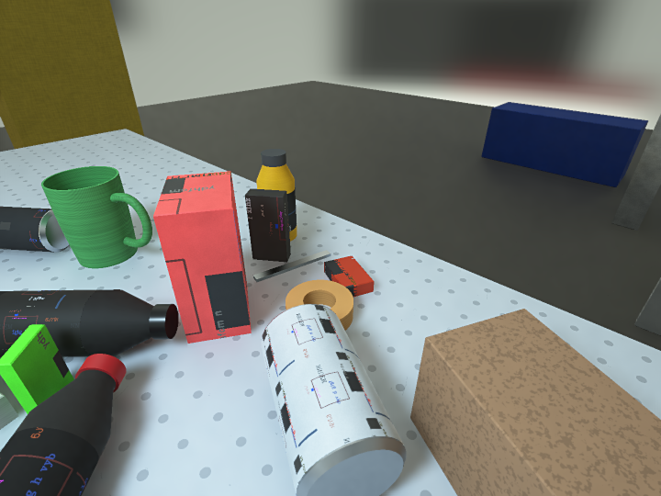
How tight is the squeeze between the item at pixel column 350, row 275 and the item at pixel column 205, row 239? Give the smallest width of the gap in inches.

3.5 in

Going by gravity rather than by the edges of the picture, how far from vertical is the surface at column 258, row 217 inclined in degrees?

0 degrees

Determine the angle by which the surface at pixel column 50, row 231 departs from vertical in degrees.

0 degrees

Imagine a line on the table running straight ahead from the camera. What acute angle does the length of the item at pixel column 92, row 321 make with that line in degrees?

88 degrees

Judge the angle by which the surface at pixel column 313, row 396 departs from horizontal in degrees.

23 degrees

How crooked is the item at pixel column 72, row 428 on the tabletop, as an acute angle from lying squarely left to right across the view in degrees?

88 degrees

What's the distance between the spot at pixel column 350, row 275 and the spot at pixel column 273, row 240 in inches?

4.0 in

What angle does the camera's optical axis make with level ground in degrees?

32 degrees

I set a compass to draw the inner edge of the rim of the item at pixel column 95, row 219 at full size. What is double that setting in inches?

2.8 in

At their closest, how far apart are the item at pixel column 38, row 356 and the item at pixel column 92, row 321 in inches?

0.4 in

